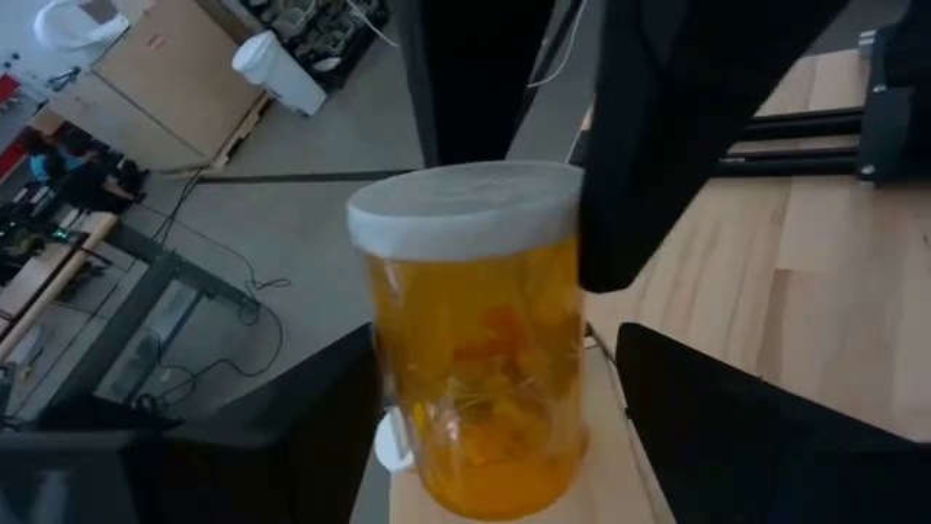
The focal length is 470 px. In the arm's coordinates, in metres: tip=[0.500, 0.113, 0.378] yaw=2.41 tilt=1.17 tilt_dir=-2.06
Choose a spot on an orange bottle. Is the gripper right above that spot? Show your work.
Orange bottle: pixel (480, 364)
Spot straight below the gripper: (512, 348)
Error right in the picture ≈ 0.007 m (as if seen from straight overhead; perspective puts the point's pixel left of the landing spot)
Error up in the picture ≈ -0.021 m
Picture right, in the arm's axes = (cos(yaw), sin(yaw)) = (cos(2.41), sin(2.41)) = (-0.744, 0.668)
Picture up, in the arm's axes = (-sin(yaw), cos(yaw)) = (-0.668, -0.744)
Move = error right × picture right + error up × picture up = 0.007 × (-0.744, 0.668) + (-0.021) × (-0.668, -0.744) = (0.009, 0.020) m
Target = tip + move = (0.500, 0.113) + (0.009, 0.020) = (0.509, 0.133) m
Distance to move = √(0.009² + 0.020²) = 0.022 m
Lined up (within 0.02 m)? 0.022 ≥ 0.02, so no
